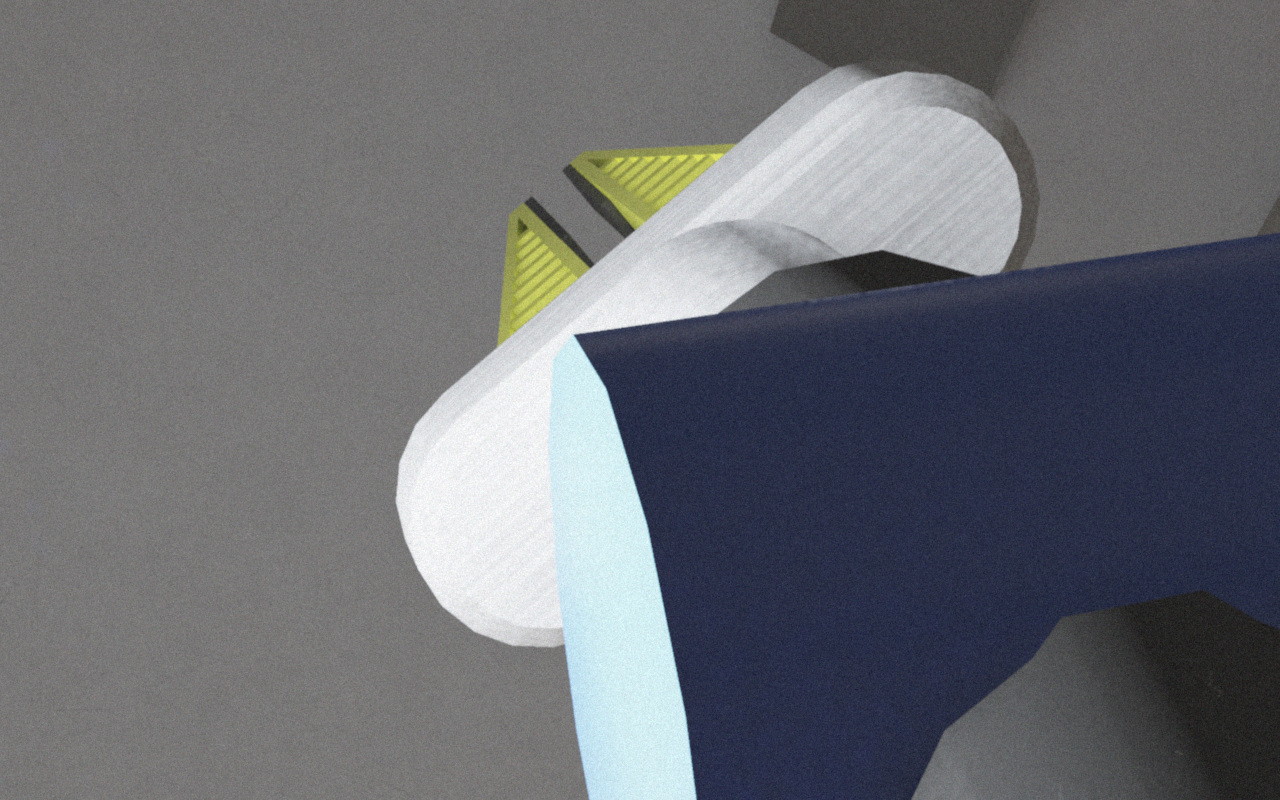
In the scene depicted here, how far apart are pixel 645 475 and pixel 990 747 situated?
4.3cm

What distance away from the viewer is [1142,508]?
0.291 meters

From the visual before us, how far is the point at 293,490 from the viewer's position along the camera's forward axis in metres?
1.922

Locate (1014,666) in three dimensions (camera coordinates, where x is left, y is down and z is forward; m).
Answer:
(-0.037, 0.026, 0.284)

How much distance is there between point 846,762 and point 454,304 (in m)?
1.708

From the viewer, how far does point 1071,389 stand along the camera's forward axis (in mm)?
299

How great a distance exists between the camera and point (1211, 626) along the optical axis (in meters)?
0.284

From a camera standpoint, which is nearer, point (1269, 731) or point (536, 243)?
point (1269, 731)

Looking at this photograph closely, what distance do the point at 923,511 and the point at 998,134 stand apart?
18.9cm

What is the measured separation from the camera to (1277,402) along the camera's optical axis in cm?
29.8

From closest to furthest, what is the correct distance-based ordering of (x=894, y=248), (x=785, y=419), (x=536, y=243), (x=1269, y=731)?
1. (x=1269, y=731)
2. (x=785, y=419)
3. (x=894, y=248)
4. (x=536, y=243)

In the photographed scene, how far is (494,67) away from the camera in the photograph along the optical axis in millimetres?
2047

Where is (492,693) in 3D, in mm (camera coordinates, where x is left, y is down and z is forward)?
(96, 191, 1886)

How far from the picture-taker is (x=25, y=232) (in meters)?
1.968

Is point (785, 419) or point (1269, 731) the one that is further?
point (785, 419)

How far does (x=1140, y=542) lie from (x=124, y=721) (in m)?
1.623

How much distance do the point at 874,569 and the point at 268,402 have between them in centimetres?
167.8

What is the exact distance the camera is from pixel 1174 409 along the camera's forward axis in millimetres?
297

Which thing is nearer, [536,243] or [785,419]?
[785,419]

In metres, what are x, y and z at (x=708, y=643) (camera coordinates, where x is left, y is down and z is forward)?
(-0.007, 0.024, 0.281)

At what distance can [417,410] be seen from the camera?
1950 millimetres

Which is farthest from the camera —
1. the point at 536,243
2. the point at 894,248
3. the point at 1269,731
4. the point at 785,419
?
the point at 536,243

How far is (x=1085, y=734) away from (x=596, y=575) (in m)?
0.071
